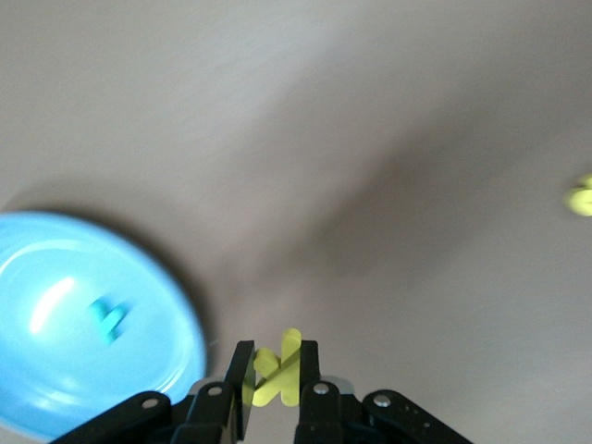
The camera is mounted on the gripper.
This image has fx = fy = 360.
Compute the depth of the blue plate @ 55,389 in camera coordinates. Give it in cm. Reply in plain English.
Answer: Maybe 28.5 cm.
the depth at the surface at 318,55? Give it in cm. Reply in plain English.
Answer: Estimated at 20.1 cm.
I want to know how far the surface at 249,257 is from the camera. Give it in cm. Reply in plain English.
Answer: Around 24.6 cm.
Estimate how far from the lens the surface at 259,242 is. Give it in cm. Reply in plain English.
Answer: 24.2 cm.
please estimate depth for the surface at 21,194
Give it in cm. Reply in plain English.
Answer: Estimated at 23.7 cm.
How far does the surface at 578,69 lie from the point of view of this shot? Give it in cm. Reply in plain English.
Answer: The depth is 19.8 cm.
